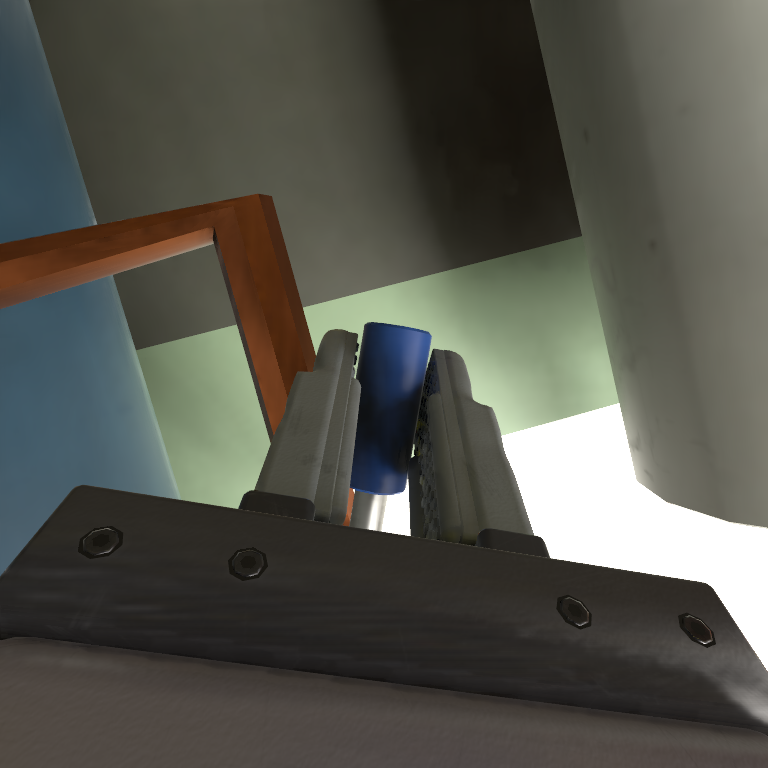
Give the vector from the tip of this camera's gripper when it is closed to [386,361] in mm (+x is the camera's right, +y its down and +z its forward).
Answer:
(0, -4, -27)

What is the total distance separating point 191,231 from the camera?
0.168 metres

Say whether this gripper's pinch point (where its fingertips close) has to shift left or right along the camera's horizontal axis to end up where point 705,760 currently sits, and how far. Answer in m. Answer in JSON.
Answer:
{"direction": "right", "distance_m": 0.033}

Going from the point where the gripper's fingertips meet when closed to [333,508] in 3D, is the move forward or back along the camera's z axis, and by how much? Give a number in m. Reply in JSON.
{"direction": "back", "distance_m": 0.070}

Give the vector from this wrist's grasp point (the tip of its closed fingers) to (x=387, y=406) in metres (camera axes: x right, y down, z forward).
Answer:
(0.000, 0.008, -0.026)

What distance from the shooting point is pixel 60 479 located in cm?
22.8

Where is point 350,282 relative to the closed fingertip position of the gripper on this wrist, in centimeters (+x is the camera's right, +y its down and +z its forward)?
(-5.5, -16.2, 60.1)

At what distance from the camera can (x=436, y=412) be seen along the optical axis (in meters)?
0.117

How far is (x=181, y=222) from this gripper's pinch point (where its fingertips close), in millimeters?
92

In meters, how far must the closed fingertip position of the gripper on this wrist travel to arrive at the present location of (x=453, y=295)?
0.642

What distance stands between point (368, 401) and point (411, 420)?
0.044 feet

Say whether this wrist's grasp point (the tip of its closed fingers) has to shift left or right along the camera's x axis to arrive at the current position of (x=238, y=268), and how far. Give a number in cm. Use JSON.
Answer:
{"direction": "left", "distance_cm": 5.3}

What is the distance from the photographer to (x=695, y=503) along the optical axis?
36.2 cm

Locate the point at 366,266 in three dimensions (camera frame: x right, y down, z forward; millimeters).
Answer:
(-28, -190, 755)

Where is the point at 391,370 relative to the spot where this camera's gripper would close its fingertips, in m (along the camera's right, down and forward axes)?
(0.001, -0.001, -0.027)

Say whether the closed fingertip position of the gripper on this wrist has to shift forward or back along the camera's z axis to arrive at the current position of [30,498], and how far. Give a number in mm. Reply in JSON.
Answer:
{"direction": "forward", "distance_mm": 56}

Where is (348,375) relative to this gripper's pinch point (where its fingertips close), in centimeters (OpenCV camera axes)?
(-1.0, 0.0, -3.1)

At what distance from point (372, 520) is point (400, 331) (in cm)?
5.5

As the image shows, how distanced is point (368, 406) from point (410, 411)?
0.47 inches

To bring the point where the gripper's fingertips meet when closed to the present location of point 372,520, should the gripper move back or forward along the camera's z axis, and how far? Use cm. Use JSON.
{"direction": "back", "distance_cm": 1.9}
